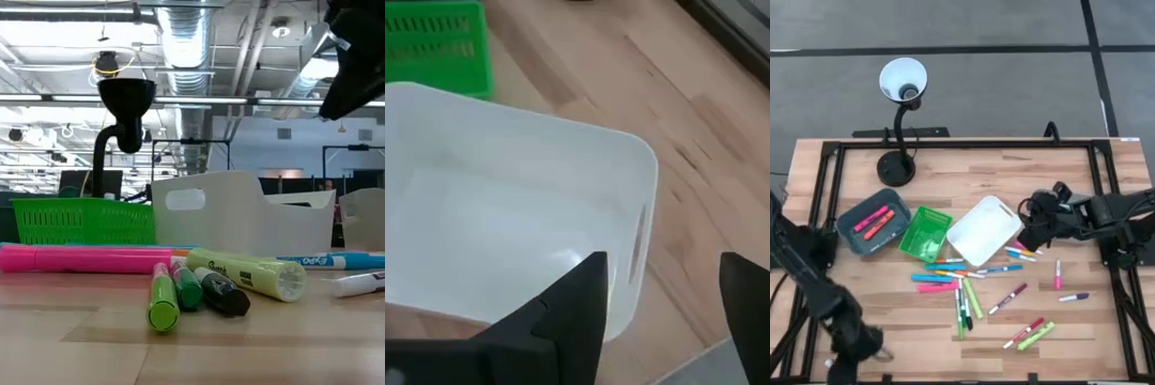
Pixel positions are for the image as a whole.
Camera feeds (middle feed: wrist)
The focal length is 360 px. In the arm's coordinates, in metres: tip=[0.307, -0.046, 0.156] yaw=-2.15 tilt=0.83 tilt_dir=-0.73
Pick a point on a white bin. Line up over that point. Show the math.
White bin: pixel (552, 134)
Where the gripper would land: (621, 314)
Offset right in the image ≈ -0.048 m
Offset up in the image ≈ 0.119 m
Image right, in the arm's axes = (cos(yaw), sin(yaw)) = (cos(-2.15), sin(-2.15)) = (-0.547, -0.837)
Image up, in the arm's axes = (-sin(yaw), cos(yaw)) = (0.837, -0.547)
Move = offset right × image right + offset up × image up = -0.048 × (-0.547, -0.837) + 0.119 × (0.837, -0.547) = (0.126, -0.025) m
New position = tip + move = (0.307, -0.046) + (0.126, -0.025) = (0.433, -0.071) m
Distance to move = √(0.126² + (-0.025)²) = 0.128 m
Lined up already (within 0.02 m)? 0.128 ≥ 0.02, so no
